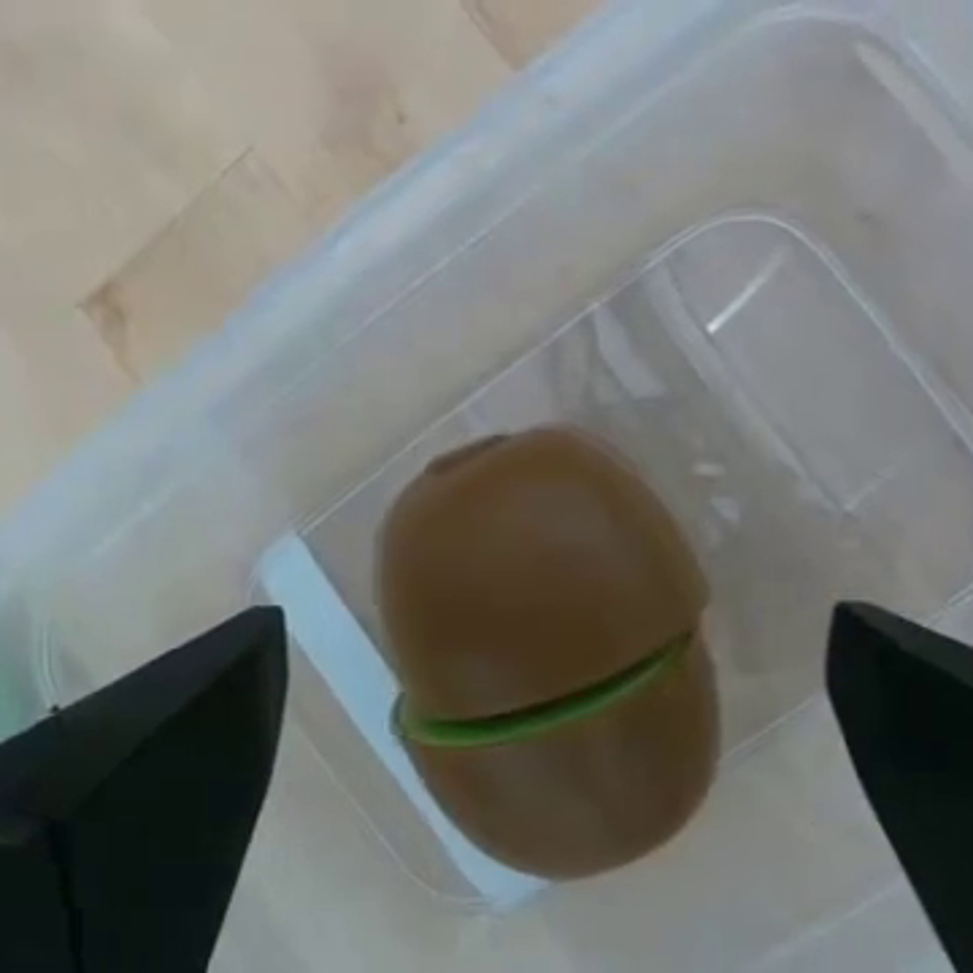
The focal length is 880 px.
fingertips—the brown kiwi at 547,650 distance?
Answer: 0.003 meters.
